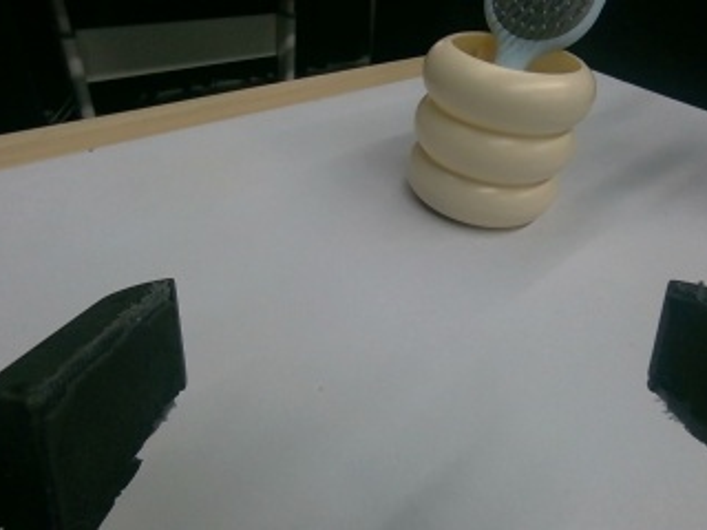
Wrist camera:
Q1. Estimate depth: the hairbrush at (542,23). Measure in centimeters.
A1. 27.4 cm

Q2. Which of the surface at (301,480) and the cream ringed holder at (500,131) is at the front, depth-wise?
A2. The surface at (301,480)

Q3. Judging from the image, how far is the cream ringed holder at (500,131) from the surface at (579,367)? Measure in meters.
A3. 0.133 m

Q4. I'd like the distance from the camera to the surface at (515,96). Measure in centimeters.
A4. 25.1 cm

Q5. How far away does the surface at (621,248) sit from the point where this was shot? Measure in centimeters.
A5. 31.2 cm

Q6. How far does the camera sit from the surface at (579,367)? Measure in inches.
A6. 9.1 in

